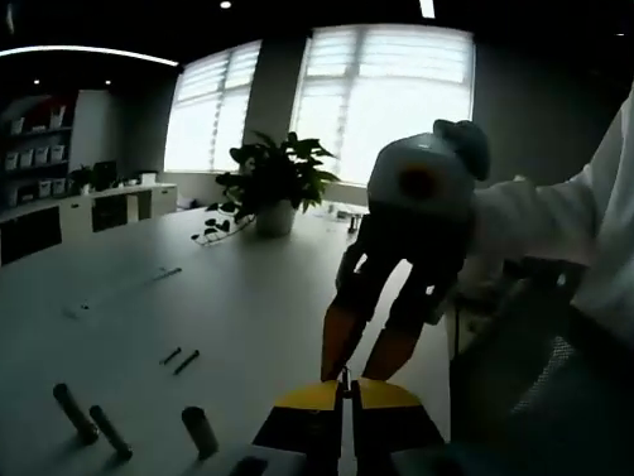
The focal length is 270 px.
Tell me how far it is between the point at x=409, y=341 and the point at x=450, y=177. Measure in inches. 4.2 in
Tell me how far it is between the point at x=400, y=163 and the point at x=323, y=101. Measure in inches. 108.4 in
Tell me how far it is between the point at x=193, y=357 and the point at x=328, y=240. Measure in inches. 27.0 in
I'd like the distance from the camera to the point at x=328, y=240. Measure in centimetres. 93.5 cm
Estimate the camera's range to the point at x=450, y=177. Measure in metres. 0.152 m
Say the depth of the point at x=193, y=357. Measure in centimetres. 29.6 cm
